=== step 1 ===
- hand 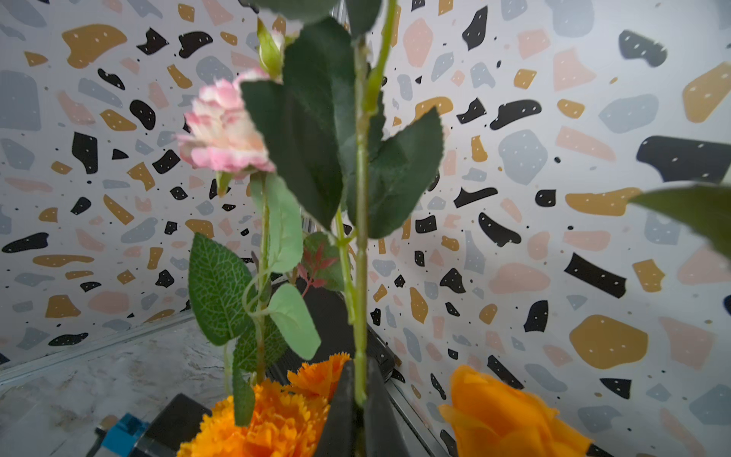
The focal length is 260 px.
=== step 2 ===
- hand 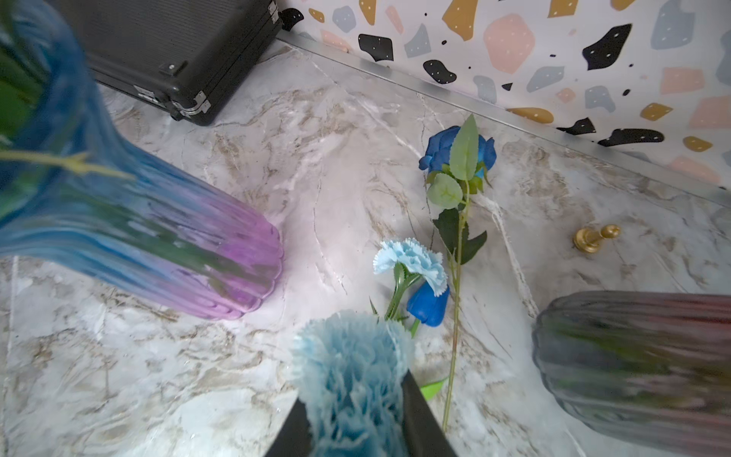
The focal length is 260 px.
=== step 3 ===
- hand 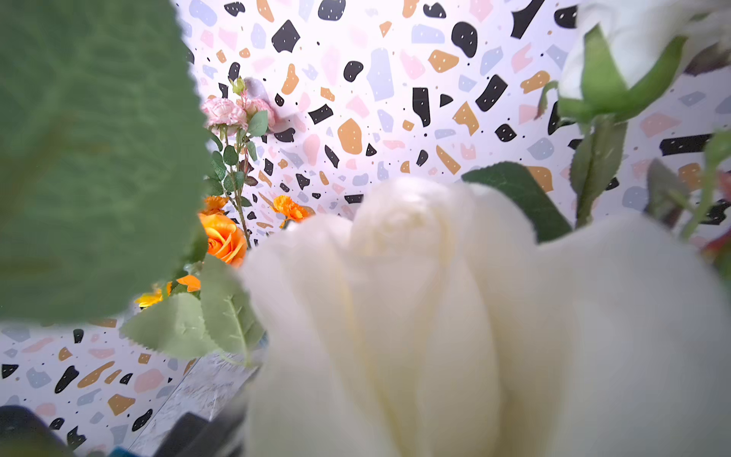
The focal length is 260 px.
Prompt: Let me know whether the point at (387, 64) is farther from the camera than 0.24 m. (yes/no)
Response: Yes.

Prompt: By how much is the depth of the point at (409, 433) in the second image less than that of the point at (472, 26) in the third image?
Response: 0.263 m.

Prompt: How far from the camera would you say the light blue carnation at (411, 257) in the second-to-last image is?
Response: 0.222 m.

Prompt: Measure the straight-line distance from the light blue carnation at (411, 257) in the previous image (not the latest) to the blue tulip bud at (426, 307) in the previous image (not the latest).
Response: 0.046 m.

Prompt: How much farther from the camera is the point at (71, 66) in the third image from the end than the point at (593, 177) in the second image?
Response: 0.046 m.

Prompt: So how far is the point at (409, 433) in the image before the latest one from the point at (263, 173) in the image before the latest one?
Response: 0.308 m.

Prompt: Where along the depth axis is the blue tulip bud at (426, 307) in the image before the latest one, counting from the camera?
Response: 0.230 m.

